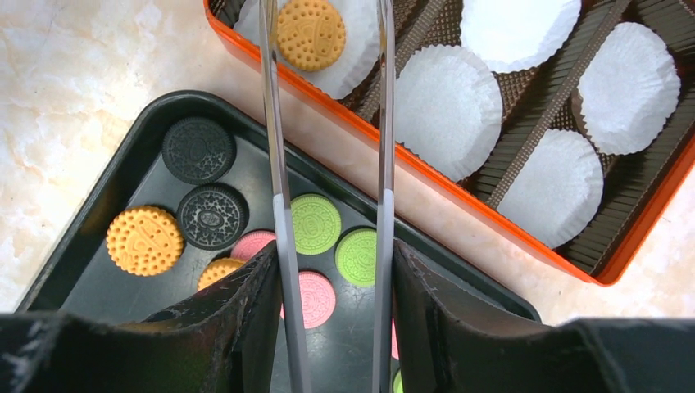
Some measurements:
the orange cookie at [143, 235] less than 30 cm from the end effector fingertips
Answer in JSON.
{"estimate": true}

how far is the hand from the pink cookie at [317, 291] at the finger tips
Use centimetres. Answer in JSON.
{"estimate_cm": 13.0}

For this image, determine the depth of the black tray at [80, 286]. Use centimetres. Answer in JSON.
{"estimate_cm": 24.7}

